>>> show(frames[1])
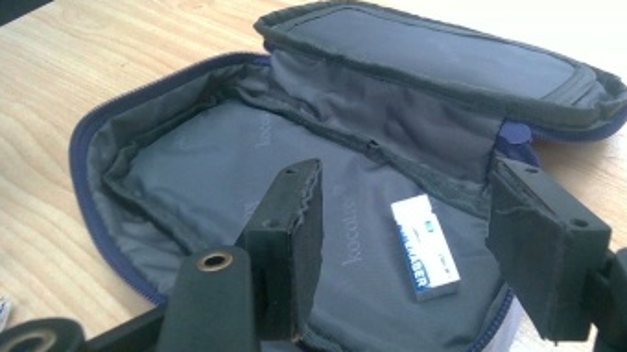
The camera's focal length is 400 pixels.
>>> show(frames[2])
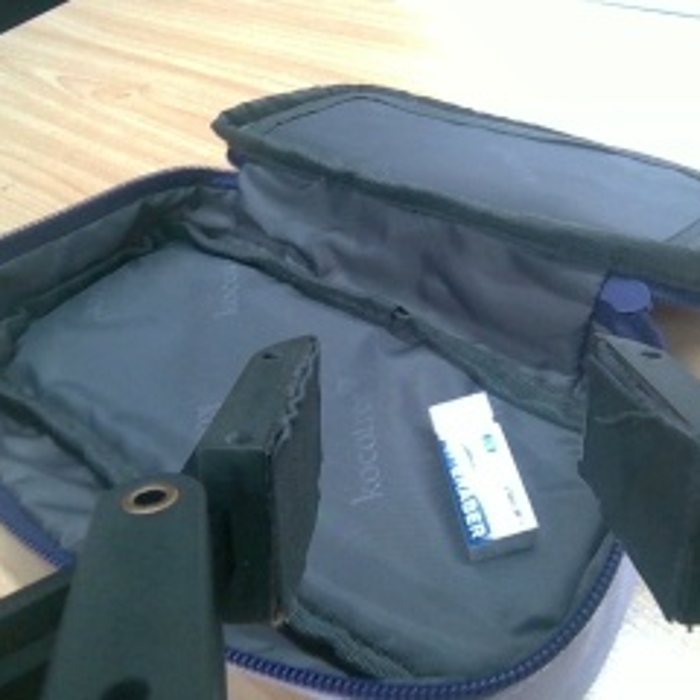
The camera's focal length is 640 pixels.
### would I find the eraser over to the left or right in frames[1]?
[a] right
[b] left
a

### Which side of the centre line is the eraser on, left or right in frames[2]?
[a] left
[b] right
b

